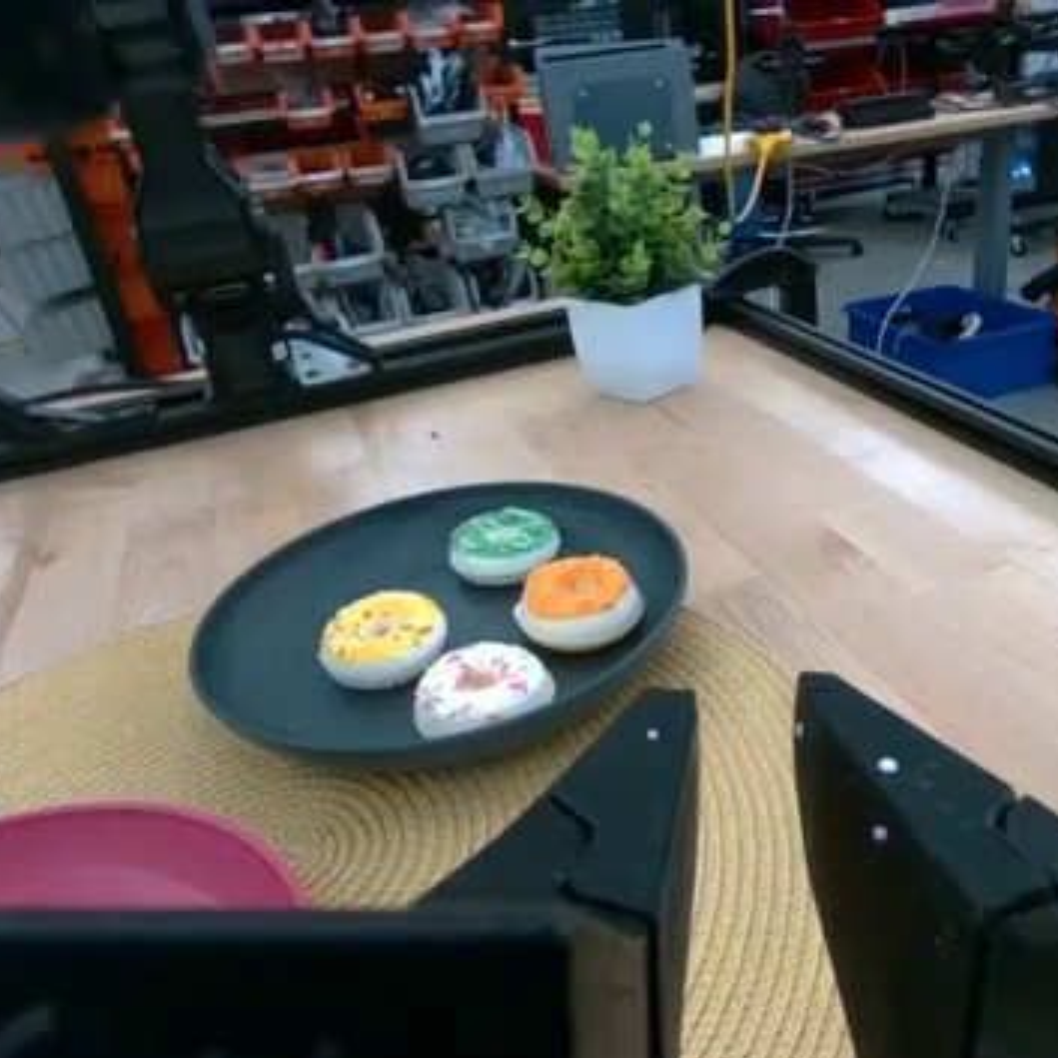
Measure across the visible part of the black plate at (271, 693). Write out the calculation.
True size ≈ 18.8 cm
Edge pixels: (192, 678), (685, 580)
Size in the image = sqrt((685 - 192)^2 + (678 - 580)^2) = 503 px
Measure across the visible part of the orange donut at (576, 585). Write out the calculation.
True size ≈ 4.3 cm
Edge pixels: (524, 592), (632, 581)
Size in the image = sqrt((632 - 524)^2 + (592 - 581)^2) = 109 px
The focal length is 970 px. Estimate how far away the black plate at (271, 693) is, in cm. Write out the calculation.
Distance = focal length * true size / size in the image = 970 * 18.8 / 503 = 36.3 cm
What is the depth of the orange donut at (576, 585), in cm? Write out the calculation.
Distance = focal length * true size / size in the image = 970 * 4.3 / 109 = 38.3 cm
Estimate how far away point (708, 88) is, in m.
2.424
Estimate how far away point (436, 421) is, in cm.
64.4
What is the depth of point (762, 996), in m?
0.239
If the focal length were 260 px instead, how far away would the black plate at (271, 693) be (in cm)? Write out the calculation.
Distance = focal length * true size / size in the image = 260 * 18.8 / 503 = 9.7 cm
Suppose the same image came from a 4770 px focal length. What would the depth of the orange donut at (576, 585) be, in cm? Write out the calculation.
Distance = focal length * true size / size in the image = 4770 * 4.3 / 109 = 188.2 cm
